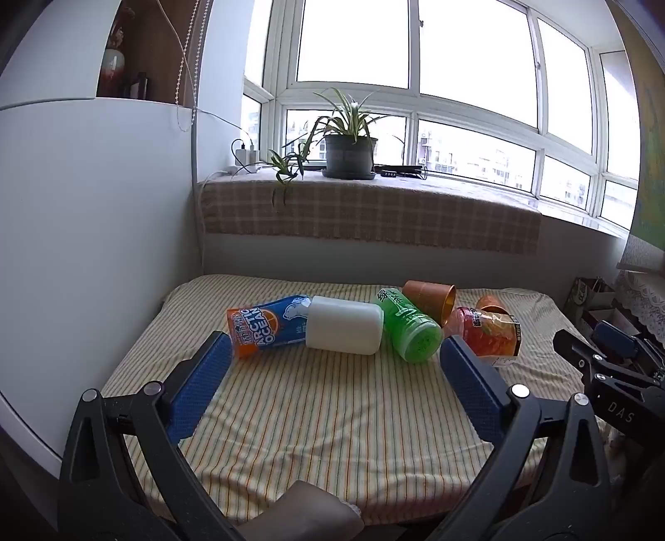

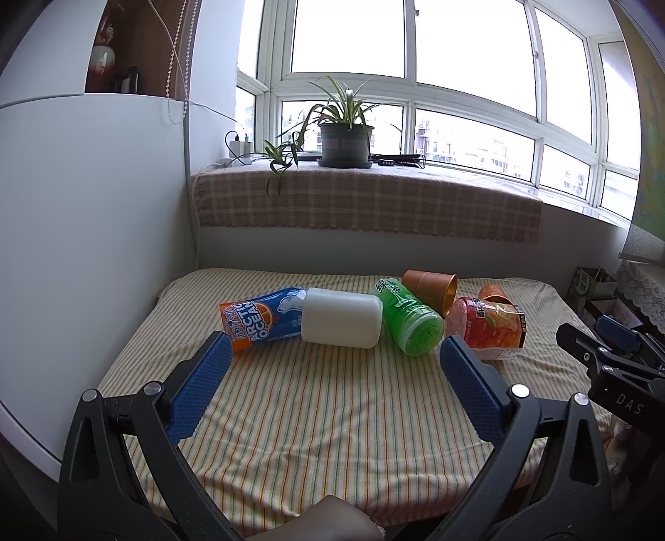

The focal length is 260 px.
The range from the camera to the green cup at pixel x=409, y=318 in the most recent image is 29.5 cm.
